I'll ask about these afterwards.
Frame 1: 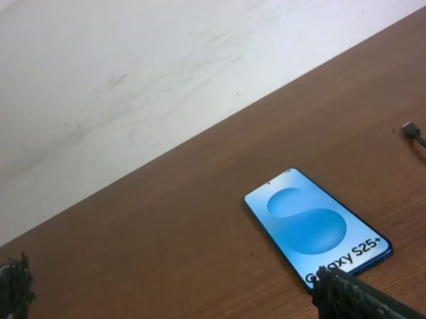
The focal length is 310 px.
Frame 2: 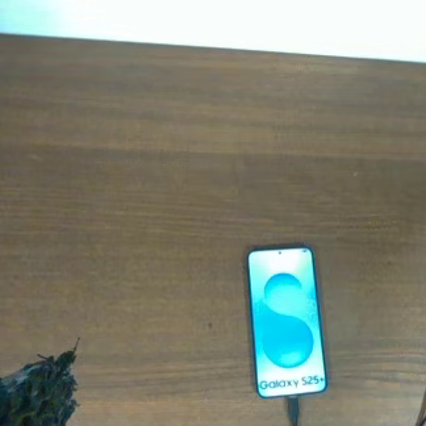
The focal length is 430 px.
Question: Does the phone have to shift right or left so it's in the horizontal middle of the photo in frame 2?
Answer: Left.

